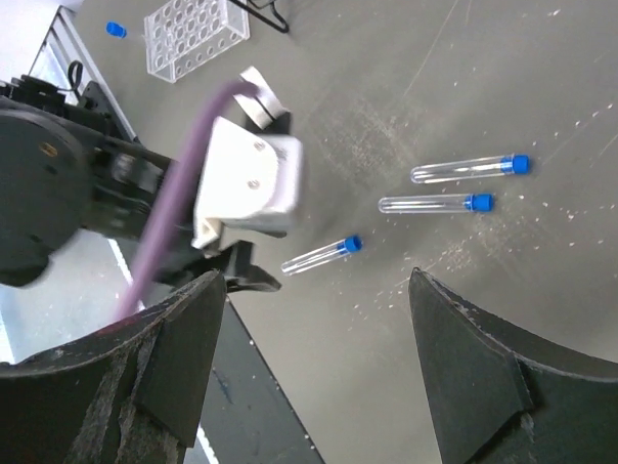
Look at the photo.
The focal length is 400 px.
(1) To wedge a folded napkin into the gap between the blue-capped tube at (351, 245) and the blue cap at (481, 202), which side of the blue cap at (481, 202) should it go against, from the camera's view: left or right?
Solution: Left
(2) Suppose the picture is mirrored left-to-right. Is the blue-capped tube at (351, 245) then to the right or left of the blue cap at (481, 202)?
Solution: Right
